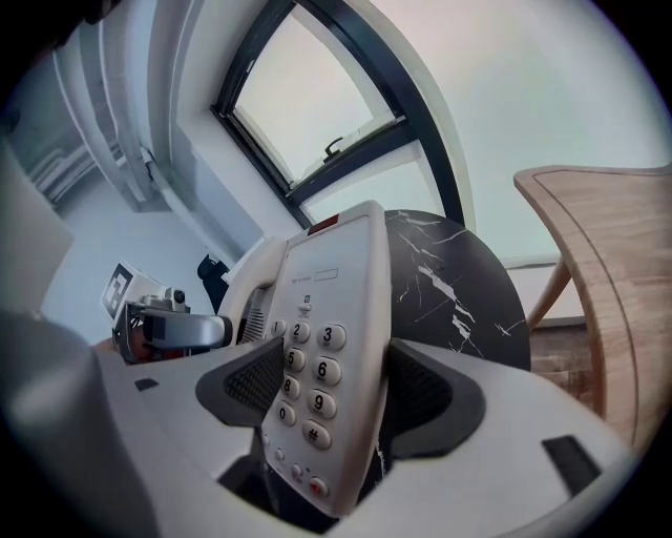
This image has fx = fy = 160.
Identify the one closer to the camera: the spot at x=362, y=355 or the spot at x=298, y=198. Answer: the spot at x=362, y=355
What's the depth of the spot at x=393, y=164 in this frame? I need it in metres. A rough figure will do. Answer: roughly 0.61 metres
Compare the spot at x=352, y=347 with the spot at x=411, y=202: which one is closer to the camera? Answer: the spot at x=352, y=347
